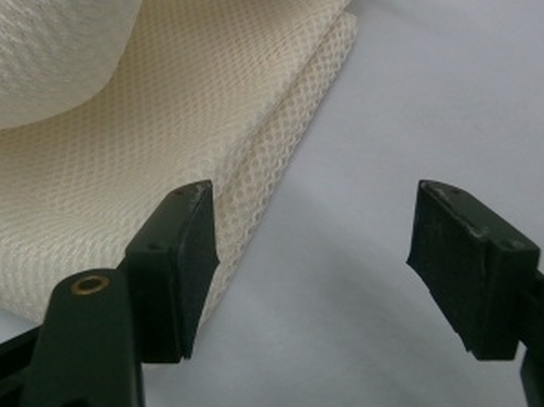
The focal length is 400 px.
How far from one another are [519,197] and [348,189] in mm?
64

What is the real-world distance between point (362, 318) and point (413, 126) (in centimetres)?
8.5

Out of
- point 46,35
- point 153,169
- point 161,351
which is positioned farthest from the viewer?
point 153,169

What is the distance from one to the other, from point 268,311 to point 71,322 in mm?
86

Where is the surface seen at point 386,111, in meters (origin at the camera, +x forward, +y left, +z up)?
(0.172, -0.051, 0.041)

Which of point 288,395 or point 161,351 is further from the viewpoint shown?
point 288,395

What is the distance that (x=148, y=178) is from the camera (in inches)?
6.62

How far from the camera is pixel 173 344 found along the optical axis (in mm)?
73

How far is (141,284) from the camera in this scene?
72 mm

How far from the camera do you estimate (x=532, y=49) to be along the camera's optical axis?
0.573 ft

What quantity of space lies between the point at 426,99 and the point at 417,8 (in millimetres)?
61

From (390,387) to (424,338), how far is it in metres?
0.020

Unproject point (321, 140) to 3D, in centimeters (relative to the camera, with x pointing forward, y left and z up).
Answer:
(17.1, -2.2, 2.7)

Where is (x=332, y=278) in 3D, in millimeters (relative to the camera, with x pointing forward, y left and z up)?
(143, -22, -27)

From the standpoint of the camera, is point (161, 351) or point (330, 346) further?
point (330, 346)

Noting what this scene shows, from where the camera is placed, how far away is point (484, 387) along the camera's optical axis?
119mm

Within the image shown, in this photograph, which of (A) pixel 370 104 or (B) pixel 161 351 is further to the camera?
(A) pixel 370 104

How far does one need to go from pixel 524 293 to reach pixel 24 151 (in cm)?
19.6

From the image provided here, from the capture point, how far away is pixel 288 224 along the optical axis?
155mm

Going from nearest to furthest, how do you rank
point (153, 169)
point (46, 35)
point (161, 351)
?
1. point (161, 351)
2. point (46, 35)
3. point (153, 169)

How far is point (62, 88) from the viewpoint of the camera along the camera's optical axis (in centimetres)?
13.5

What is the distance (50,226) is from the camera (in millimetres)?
154

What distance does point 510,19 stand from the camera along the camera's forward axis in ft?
0.608
